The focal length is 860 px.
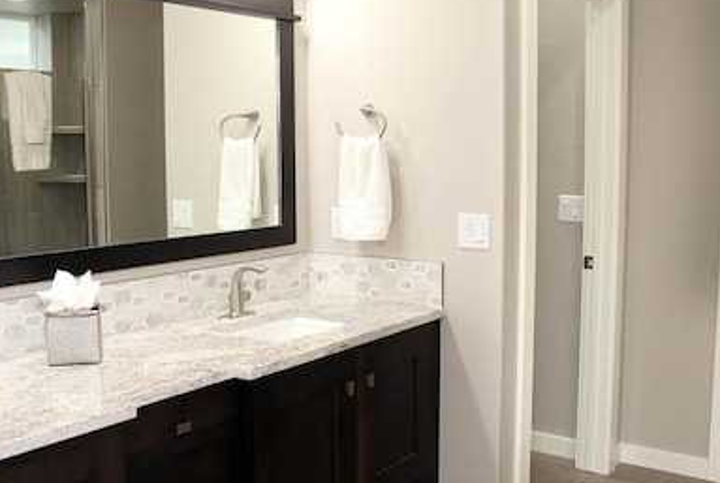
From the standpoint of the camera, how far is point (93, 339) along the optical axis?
2226mm

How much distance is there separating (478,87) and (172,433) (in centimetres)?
153

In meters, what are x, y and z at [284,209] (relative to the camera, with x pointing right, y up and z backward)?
(-0.28, 0.12, -3.21)

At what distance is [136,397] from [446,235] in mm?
1384

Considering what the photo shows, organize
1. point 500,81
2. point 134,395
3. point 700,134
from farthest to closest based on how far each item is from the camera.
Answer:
point 700,134 → point 500,81 → point 134,395

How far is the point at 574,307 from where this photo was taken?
3.97 m

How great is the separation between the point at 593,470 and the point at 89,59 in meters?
2.80

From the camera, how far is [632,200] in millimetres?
3877

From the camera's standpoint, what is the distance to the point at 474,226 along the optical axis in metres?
2.94

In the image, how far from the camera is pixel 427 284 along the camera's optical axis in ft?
10.1

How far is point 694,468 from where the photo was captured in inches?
152

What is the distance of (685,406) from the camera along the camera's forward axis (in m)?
3.86

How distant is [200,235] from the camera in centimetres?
288

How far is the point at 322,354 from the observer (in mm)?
2487

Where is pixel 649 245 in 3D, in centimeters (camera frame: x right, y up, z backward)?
(128, -2, -387)

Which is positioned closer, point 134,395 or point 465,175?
point 134,395

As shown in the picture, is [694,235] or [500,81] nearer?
[500,81]

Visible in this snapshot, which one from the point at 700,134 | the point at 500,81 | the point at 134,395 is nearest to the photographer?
the point at 134,395

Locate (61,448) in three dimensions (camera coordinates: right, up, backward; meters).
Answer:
(-0.63, -0.43, -1.77)

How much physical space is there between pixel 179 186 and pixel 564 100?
1.91 meters

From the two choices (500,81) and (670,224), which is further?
(670,224)

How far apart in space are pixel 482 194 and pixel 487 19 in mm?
576

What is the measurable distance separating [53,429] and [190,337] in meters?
0.86
